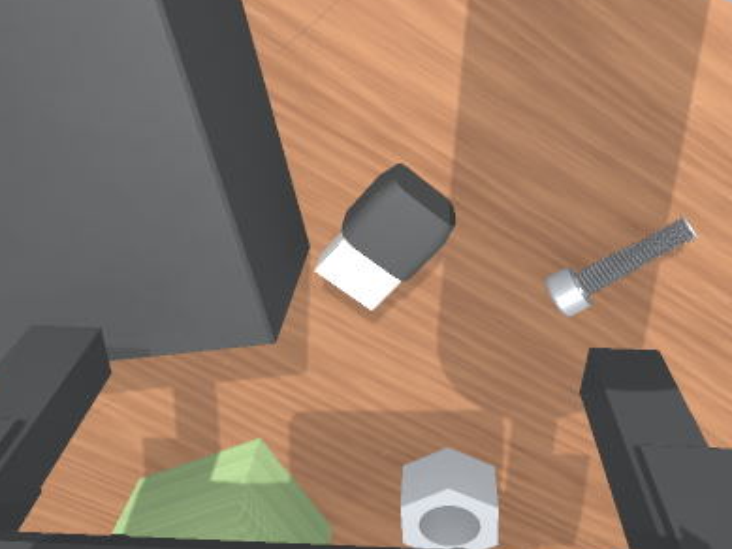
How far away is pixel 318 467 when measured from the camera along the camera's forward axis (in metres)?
0.234

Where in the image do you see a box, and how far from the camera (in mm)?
(29, 66), 115 mm

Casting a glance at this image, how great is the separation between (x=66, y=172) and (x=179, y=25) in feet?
0.125

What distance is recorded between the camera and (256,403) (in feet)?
0.720

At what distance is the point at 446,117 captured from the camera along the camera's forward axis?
157 millimetres

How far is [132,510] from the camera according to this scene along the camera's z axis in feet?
0.763

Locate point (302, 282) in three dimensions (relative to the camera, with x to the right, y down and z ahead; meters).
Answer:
(-0.019, 0.002, 0.190)

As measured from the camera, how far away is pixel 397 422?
218 mm

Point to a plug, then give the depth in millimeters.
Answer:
(386, 235), 158 millimeters

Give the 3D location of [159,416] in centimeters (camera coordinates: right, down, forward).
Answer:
(-7.1, 4.8, 22.7)

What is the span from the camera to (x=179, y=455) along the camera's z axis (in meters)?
0.238

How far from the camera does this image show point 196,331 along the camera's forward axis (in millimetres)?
146

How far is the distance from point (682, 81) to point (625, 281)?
5.9 centimetres

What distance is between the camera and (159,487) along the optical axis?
0.235 m

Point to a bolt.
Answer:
[614,266]

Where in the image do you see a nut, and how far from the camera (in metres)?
[448, 486], 0.209 metres
